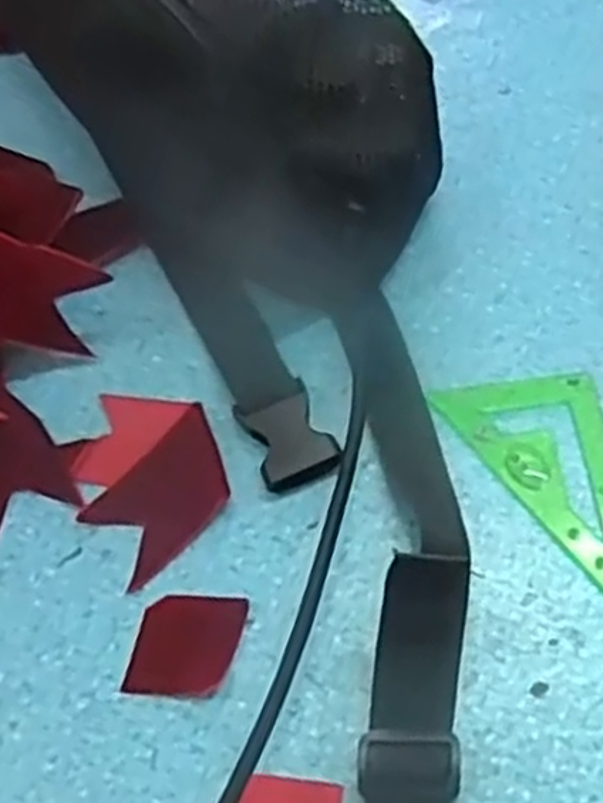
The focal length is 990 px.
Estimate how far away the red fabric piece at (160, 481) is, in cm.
36.4
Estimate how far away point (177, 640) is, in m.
0.330
